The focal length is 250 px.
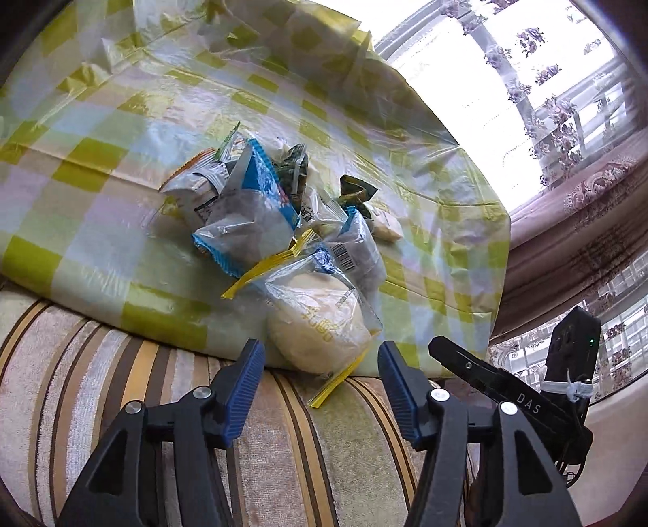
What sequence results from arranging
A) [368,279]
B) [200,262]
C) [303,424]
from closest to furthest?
[303,424] → [200,262] → [368,279]

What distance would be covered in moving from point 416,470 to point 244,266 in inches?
7.13

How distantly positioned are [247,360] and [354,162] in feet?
1.21

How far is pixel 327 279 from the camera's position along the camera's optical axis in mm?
168

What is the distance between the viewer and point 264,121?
277 millimetres

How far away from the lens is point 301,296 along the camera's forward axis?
150 mm

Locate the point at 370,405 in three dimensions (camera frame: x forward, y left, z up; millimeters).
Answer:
(164, -38, -91)

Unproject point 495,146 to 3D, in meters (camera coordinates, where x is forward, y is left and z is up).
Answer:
(0.700, -0.704, 0.530)

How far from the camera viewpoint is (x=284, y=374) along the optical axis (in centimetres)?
16.7

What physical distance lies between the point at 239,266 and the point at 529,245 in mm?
1266

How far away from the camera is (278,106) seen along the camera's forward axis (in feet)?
1.04

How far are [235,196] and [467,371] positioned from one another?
0.629 feet

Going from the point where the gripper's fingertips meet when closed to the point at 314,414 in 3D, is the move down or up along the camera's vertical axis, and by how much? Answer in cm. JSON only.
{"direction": "down", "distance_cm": 4.6}

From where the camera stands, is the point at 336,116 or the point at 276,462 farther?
the point at 336,116

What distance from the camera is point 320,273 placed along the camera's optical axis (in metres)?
0.17

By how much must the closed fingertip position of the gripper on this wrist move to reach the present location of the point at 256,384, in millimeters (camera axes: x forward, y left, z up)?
(-35, 26, -9)

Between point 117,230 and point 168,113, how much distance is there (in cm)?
15.7

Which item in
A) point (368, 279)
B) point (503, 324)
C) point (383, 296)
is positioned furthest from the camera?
point (503, 324)

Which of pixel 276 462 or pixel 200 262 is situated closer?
pixel 276 462

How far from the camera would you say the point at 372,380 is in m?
0.21

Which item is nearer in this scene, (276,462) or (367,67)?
(276,462)

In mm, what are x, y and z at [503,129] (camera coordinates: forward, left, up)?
(624, -703, 573)

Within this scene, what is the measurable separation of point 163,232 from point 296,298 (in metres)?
0.10

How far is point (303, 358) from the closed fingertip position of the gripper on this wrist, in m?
0.03

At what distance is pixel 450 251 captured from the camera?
45.3 centimetres

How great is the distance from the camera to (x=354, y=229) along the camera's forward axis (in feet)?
0.67

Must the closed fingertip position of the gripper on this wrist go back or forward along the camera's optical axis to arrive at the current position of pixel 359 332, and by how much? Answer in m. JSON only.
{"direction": "forward", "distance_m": 0.026}
